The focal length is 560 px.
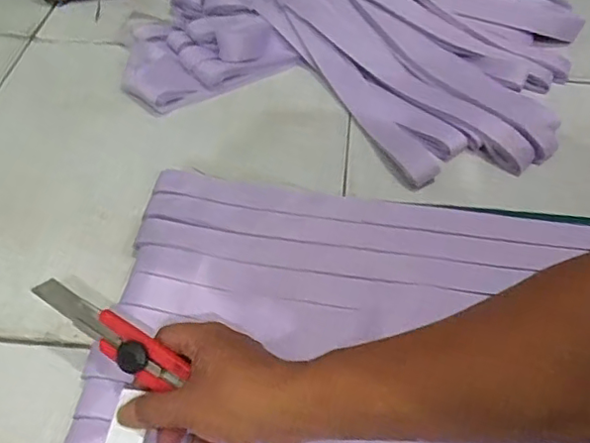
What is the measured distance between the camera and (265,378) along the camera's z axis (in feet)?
1.120

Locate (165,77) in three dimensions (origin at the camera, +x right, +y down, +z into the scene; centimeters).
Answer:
(-14.1, -15.9, 64.1)

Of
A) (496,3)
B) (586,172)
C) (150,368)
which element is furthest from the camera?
(496,3)

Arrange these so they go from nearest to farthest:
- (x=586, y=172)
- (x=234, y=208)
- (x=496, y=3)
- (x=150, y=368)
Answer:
1. (x=150, y=368)
2. (x=234, y=208)
3. (x=586, y=172)
4. (x=496, y=3)

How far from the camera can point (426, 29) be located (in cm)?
66.2

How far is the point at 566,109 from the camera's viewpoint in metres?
0.633

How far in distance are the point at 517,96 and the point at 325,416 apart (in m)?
0.455

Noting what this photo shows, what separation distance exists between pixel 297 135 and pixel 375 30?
0.547 ft

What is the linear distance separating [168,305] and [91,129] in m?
0.244

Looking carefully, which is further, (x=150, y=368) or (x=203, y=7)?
(x=203, y=7)

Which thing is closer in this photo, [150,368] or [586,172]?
[150,368]

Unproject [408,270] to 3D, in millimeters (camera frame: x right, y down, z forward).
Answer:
(102, 43, 494)

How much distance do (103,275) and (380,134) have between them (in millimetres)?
308

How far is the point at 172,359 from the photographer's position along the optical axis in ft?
1.304

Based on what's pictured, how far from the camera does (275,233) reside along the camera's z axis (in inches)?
20.37

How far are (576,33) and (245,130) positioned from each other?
455 mm

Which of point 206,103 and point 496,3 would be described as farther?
point 496,3

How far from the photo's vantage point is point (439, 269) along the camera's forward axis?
0.496 metres

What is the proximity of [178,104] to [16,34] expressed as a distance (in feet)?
0.824

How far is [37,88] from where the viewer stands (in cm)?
64.3

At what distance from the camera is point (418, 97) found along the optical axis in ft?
2.044

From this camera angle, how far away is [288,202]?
537 mm

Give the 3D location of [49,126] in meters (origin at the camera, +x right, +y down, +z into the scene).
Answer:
(-0.252, -0.099, 0.611)
